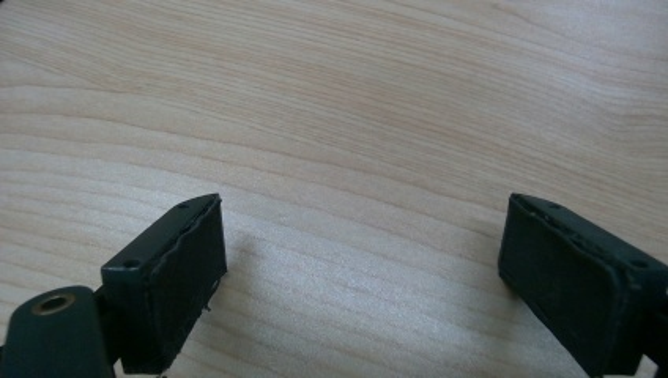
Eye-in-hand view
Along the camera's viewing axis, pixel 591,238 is 6.3cm out.
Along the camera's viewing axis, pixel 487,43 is 14.0cm out.
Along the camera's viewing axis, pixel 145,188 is 11.5cm out.
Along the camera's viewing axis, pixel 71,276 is 10.3cm out.
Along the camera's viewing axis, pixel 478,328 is 9.3cm out.
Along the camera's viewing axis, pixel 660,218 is 10.5cm out.
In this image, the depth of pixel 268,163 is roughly 11.8cm.
